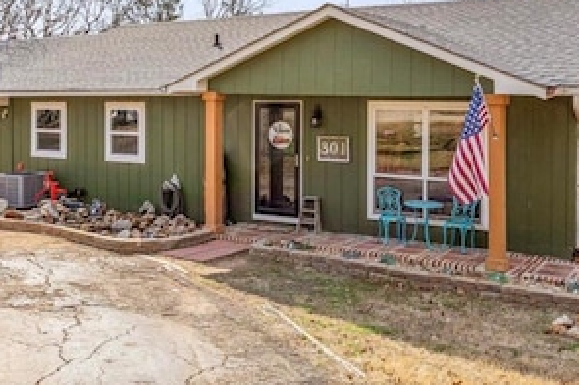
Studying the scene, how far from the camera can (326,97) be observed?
396 inches

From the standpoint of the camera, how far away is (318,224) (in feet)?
34.9

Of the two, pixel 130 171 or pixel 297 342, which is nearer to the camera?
pixel 297 342

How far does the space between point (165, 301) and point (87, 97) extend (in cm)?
650

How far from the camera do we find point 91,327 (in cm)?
604

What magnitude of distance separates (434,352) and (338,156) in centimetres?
484

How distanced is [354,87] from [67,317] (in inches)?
193

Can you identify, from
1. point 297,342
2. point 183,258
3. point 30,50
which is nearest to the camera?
point 297,342

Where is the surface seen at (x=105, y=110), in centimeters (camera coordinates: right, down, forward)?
(-353, -155, 1229)

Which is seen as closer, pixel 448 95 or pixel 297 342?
pixel 297 342

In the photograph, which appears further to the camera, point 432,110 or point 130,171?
point 130,171

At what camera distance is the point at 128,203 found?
40.0 feet

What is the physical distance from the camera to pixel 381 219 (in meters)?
9.87

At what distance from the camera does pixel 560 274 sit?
8343 mm

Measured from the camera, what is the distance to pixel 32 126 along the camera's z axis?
43.5 feet

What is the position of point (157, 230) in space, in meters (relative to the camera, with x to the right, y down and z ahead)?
(-2.06, 0.58, 10.33)

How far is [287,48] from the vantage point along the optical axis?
31.7ft

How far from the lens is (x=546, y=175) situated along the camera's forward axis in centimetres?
898

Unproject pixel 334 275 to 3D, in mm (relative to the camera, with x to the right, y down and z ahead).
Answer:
(551, 1033, 8736)

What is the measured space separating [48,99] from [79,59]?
167cm

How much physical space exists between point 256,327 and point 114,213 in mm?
6008

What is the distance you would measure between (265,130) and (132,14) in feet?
69.1

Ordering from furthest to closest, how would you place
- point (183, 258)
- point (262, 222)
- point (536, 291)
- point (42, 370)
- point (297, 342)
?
1. point (262, 222)
2. point (183, 258)
3. point (536, 291)
4. point (297, 342)
5. point (42, 370)
